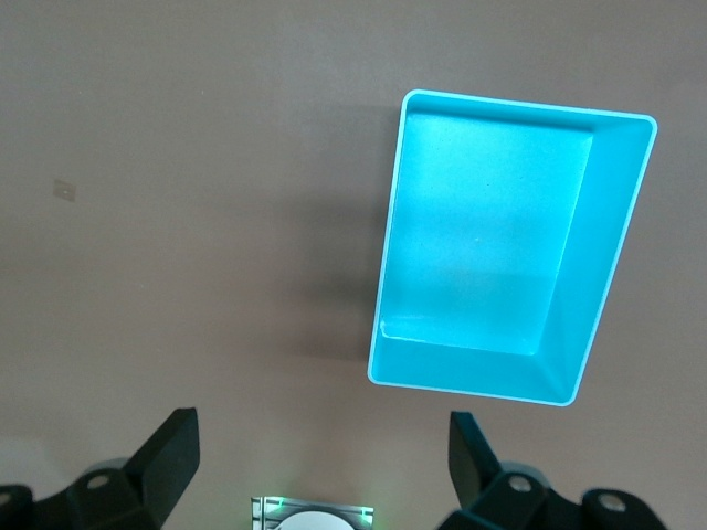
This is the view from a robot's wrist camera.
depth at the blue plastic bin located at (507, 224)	0.533 m
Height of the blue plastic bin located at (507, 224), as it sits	0.091 m
